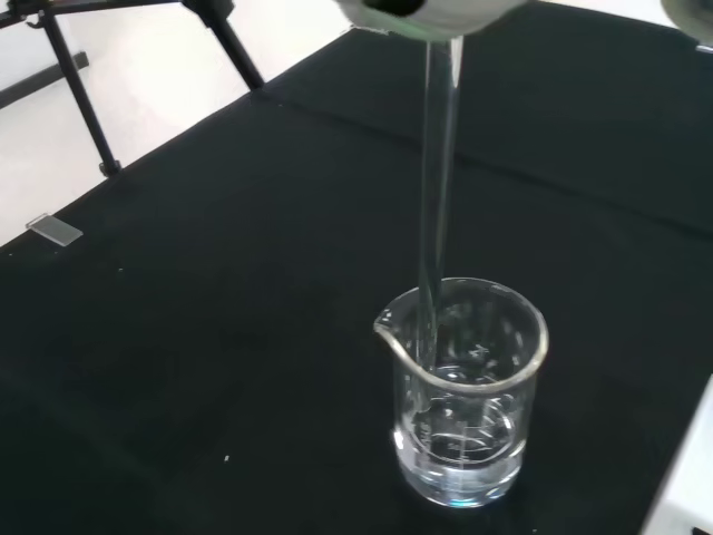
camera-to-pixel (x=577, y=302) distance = 433 millimeters.
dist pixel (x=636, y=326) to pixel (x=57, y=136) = 1893 millimeters.
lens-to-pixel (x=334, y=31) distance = 2275 millimeters.
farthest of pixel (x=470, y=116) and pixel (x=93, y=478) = Pixel (x=470, y=116).
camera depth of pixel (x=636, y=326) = 417 millimeters.
